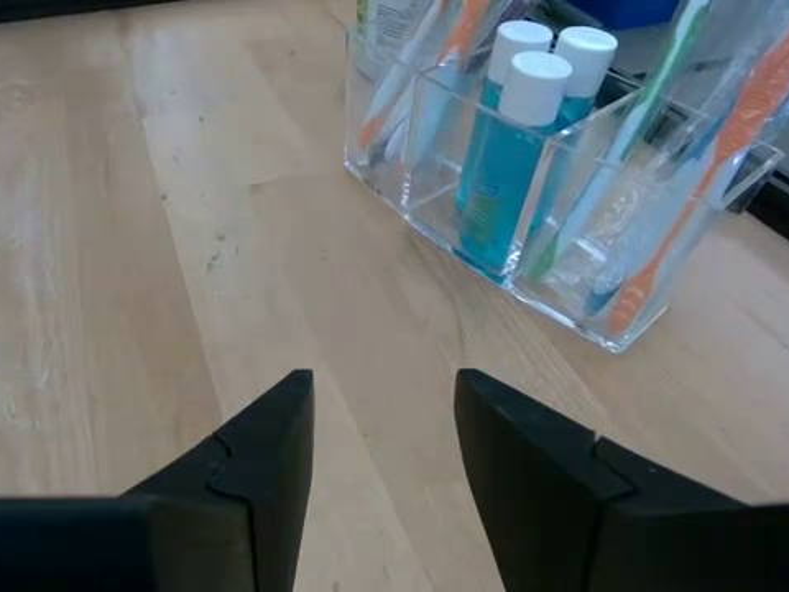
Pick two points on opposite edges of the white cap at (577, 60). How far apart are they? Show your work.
Real size: about 2.2 cm
Edge pixels: (555, 53), (606, 70)
Apparent size = sqrt((606 - 555)^2 + (70 - 53)^2) = 54 px
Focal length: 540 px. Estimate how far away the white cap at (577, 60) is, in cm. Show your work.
Depth = focal length * real size / apparent size = 540 * 2.2 / 54 = 22.0 cm
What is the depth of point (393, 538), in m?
0.176
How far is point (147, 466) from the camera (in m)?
0.192
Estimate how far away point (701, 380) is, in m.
0.220
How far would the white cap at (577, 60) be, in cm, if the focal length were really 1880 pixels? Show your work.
Depth = focal length * real size / apparent size = 1880 * 2.2 / 54 = 76.6 cm
